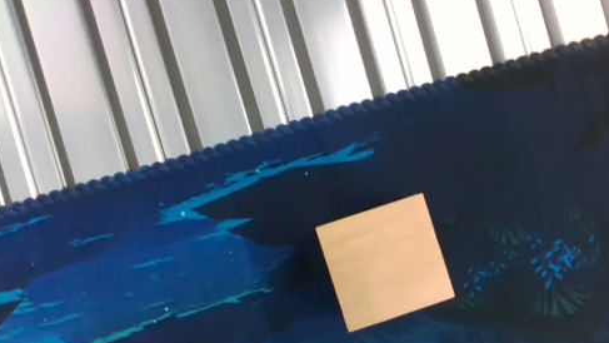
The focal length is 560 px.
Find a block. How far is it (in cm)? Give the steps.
Pixel: (383, 254)
Edges: (369, 211), (402, 315)
Apparent span = √((402 - 369)² + (315 - 211)²) = 109 px
Actual span ≈ 5.9 cm
Distance = focal length × actual span / apparent span = 560 × 5.9 / 109 = 30.3 cm
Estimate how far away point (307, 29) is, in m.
0.359
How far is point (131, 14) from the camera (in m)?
0.353
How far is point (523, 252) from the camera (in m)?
0.367
